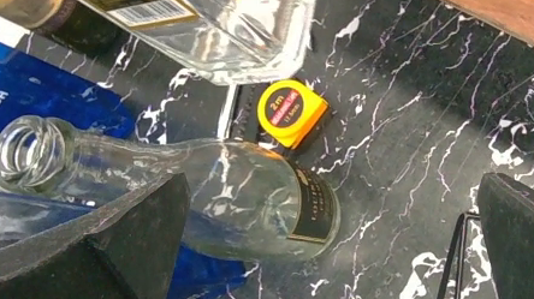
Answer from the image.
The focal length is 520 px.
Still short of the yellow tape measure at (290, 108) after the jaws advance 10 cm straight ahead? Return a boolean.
True
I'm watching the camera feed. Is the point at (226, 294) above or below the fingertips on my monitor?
Below.
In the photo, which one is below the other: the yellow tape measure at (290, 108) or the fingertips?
The fingertips.
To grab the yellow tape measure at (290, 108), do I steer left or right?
Left.
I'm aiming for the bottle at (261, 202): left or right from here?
Left.
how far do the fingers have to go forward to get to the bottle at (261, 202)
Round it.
9 cm.
